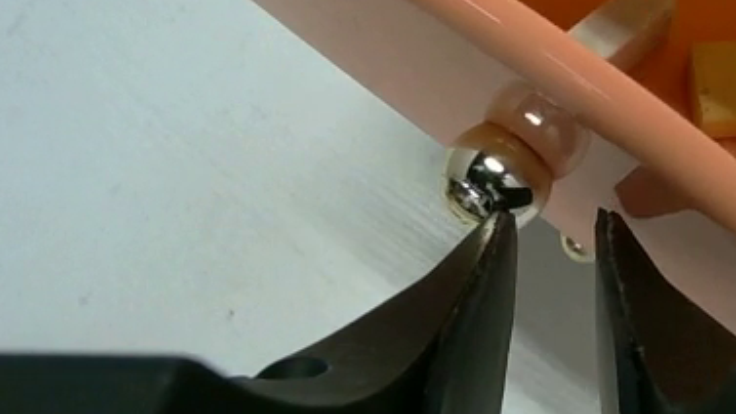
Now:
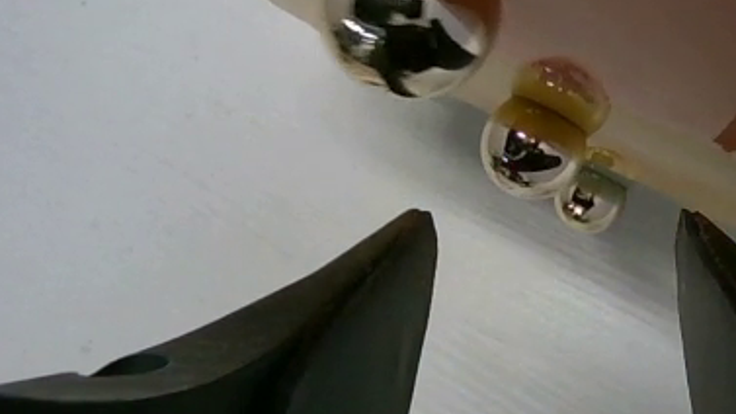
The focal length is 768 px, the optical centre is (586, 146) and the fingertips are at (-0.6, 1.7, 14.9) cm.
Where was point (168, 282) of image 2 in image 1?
[178, 252]
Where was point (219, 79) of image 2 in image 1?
[260, 87]
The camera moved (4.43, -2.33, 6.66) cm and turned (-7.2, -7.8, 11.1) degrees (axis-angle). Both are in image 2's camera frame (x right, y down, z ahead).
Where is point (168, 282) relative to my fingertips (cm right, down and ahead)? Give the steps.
Match in image 1: (178, 252)
Lens distortion: small
With the camera's turn undone = (178, 252) rotated by (7.2, 7.8, -11.1) degrees = (324, 213)
Disparity in x = 324 − 168 = 156 px
Pixels from centre = 324 − 586 = -262 px
Depth = (focal length × move right − pixels from centre × move ahead) ÷ disparity = (768 × 4.43 − (-262) × 6.66) ÷ 156 = (3402.24 − (-1744.92)) ÷ 156 = 5147.16 ÷ 156 = 33.0 cm
Right of the camera ≈ -18.2 cm
Down from the camera ≈ 5.9 cm
From the fingertips = (right, down, depth) − fingertips = (-18.2, 5.9, 33.0) − (-0.6, 1.7, 14.9) = (-17.6, 4.2, 18.1) cm
If I closed now, would that point be between the fingertips? no
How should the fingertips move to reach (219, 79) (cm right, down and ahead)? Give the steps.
Match in image 1: (260, 87)
Lens distortion: small
With the camera's turn undone = (260, 87) rotated by (7.2, 7.8, -11.1) degrees = (360, 46)
Disparity in x = 360 − 219 = 141 px
Pixels from centre = 360 − 586 = -226 px
Depth = (focal length × move right − pixels from centre × move ahead) ÷ disparity = (768 × 4.43 − (-226) × 6.66) ÷ 141 = (3402.24 − (-1505.16)) ÷ 141 = 4907.4 ÷ 141 = 34.8 cm
Right of the camera ≈ -16.8 cm
Down from the camera ≈ -3.1 cm
From the fingertips = (right, down, depth) − fingertips = (-16.8, -3.1, 34.8) − (-0.6, 1.7, 14.9) = (-16.2, -4.8, 19.9) cm
If I closed now, would that point be between the fingertips? no
